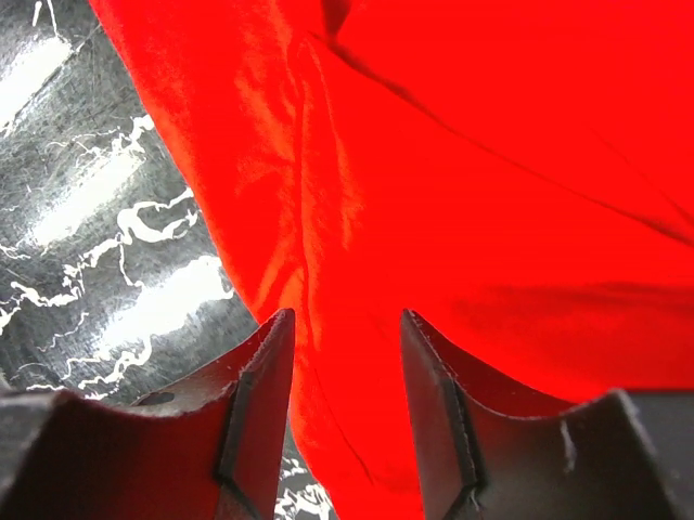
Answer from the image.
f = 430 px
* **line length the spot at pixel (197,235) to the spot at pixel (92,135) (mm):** 69
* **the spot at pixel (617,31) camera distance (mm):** 126
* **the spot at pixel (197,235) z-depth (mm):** 201
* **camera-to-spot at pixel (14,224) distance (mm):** 236
